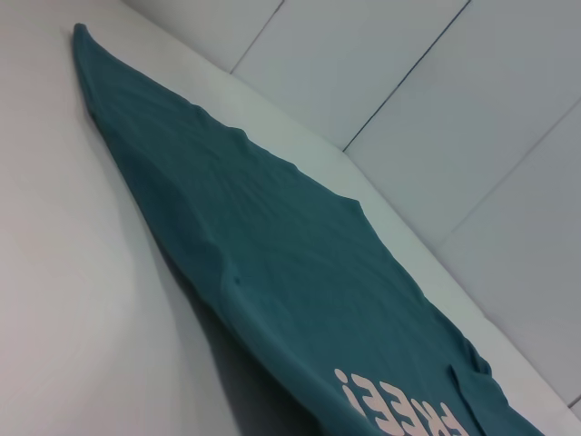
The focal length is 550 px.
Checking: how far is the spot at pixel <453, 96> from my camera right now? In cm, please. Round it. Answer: 125 cm
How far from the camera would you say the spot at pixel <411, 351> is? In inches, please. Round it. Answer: 22 in
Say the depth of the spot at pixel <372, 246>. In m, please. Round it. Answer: 0.80 m
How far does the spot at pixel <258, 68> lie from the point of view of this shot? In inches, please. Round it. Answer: 47 in
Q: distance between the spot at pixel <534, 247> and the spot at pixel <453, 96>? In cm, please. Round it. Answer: 41 cm
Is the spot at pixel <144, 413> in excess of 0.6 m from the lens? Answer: no
